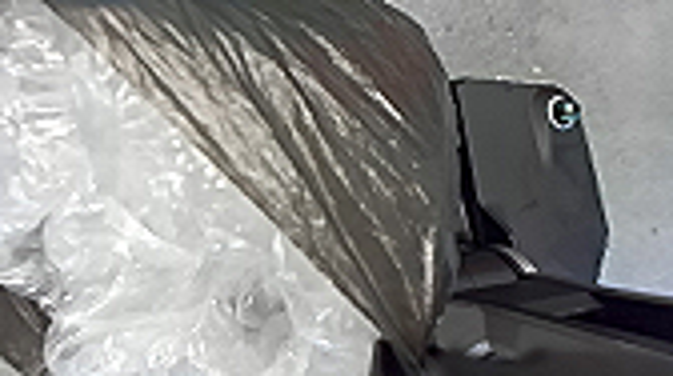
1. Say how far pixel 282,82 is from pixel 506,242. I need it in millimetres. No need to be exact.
451
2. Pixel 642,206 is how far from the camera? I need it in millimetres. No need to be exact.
1047
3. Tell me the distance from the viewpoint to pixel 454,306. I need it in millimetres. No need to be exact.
326
